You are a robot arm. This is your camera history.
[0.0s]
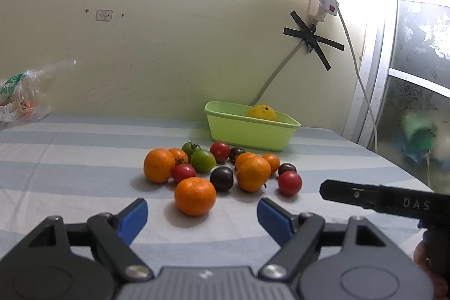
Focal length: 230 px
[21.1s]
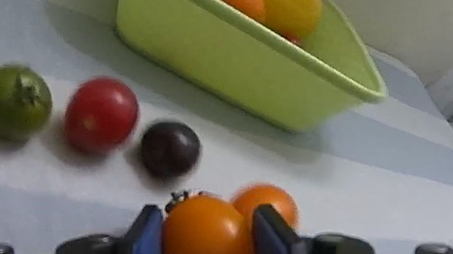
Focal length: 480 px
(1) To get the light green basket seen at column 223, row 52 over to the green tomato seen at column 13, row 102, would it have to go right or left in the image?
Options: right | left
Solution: left
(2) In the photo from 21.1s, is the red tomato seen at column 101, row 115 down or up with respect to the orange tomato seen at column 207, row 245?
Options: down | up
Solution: up
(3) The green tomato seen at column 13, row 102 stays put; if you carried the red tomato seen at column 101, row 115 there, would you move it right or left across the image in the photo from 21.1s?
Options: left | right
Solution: left
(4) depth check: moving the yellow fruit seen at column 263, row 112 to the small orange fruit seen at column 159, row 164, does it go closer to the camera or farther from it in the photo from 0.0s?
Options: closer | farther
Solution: closer
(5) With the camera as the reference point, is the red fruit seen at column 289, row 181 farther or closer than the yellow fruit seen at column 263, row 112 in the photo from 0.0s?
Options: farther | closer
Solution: closer
